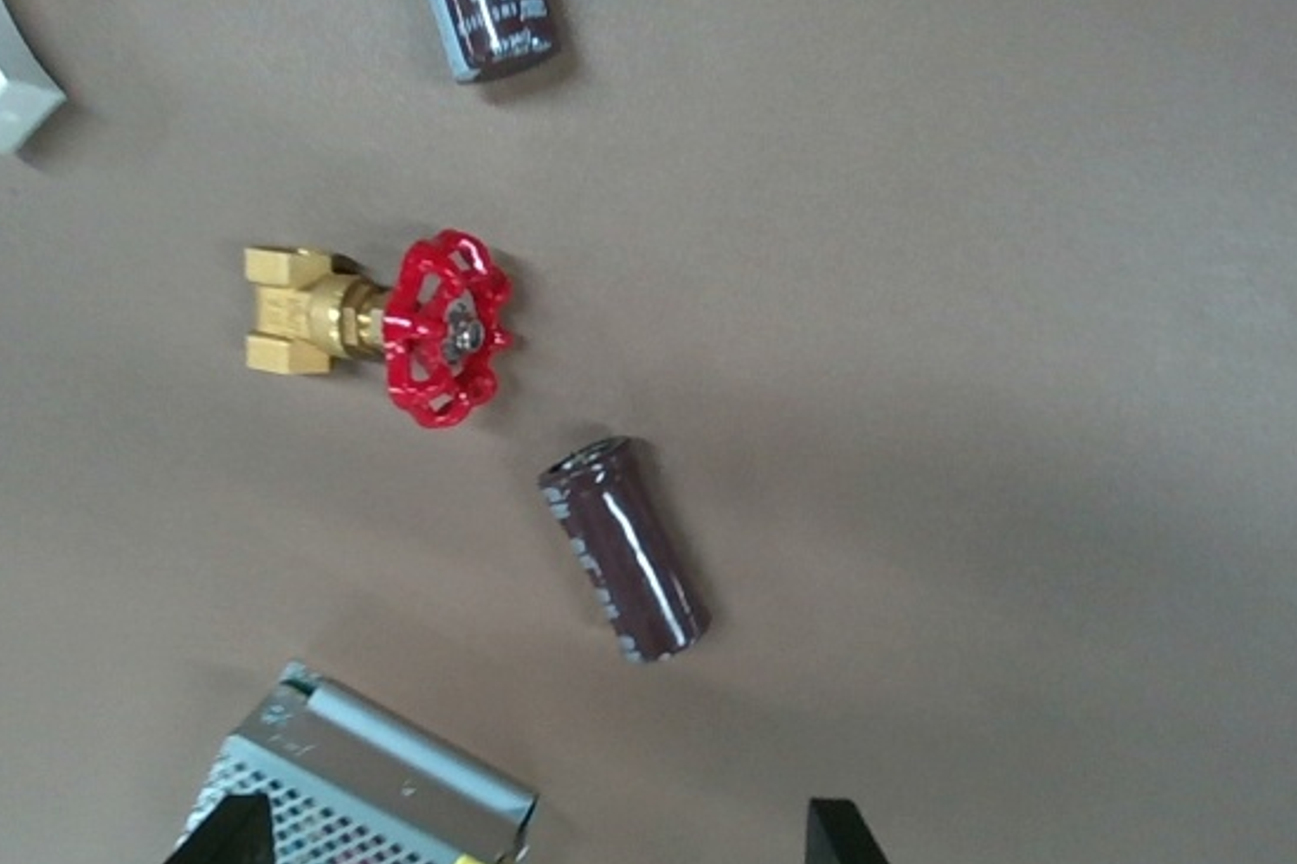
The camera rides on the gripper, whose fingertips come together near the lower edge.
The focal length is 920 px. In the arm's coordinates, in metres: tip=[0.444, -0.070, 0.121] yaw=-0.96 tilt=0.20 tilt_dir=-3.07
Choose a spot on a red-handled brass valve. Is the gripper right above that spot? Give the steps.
Red-handled brass valve: at (413, 332)
Going straight down, the gripper lands at: (600, 616)
Error right in the image ≈ -0.042 m
Error up in the image ≈ 0.085 m
Image right, in the arm's axes = (cos(yaw), sin(yaw)) = (cos(-0.96), sin(-0.96)) = (0.574, -0.819)
Image up, in the arm's axes = (-sin(yaw), cos(yaw)) = (0.819, 0.574)
Move = error right * image right + error up * image up = -0.042 * (0.574, -0.819) + 0.085 * (0.819, 0.574) = (0.046, 0.083) m
New position = tip + move = (0.444, -0.070) + (0.046, 0.083) = (0.490, 0.013) m
Length of the move = sqrt(0.046^2 + 0.083^2) = 0.095 m
Lined up (within 0.02 m)? 0.095 >= 0.02, so no
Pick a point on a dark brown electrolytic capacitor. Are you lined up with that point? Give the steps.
Dark brown electrolytic capacitor: at (623, 545)
Going straight down, the gripper lands at: (600, 616)
Error right in the image ≈ 0.007 m
Error up in the image ≈ 0.022 m
Image right, in the arm's axes = (cos(yaw), sin(yaw)) = (cos(-0.96), sin(-0.96)) = (0.574, -0.819)
Image up, in the arm's axes = (-sin(yaw), cos(yaw)) = (0.819, 0.574)
Move = error right * image right + error up * image up = 0.007 * (0.574, -0.819) + 0.022 * (0.819, 0.574) = (0.022, 0.007) m
New position = tip + move = (0.444, -0.070) + (0.022, 0.007) = (0.466, -0.063) m
Length of the move = sqrt(0.022^2 + 0.007^2) = 0.023 m
Lined up (within 0.02 m)? 0.023 >= 0.02, so no
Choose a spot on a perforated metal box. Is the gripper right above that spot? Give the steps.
Perforated metal box: at (342, 850)
Going straight down, the gripper lands at: (600, 616)
Error right in the image ≈ -0.083 m
Error up in the image ≈ -0.077 m
Image right, in the arm's axes = (cos(yaw), sin(yaw)) = (cos(-0.96), sin(-0.96)) = (0.574, -0.819)
Image up, in the arm's axes = (-sin(yaw), cos(yaw)) = (0.819, 0.574)
Move = error right * image right + error up * image up = -0.083 * (0.574, -0.819) + (-0.077) * (0.819, 0.574) = (-0.111, 0.024) m
New position = tip + move = (0.444, -0.070) + (-0.111, 0.024) = (0.333, -0.046) m
Length of the move = sqrt((-0.111)^2 + 0.024^2) = 0.114 m
Lined up (within 0.02 m)? 0.114 >= 0.02, so no
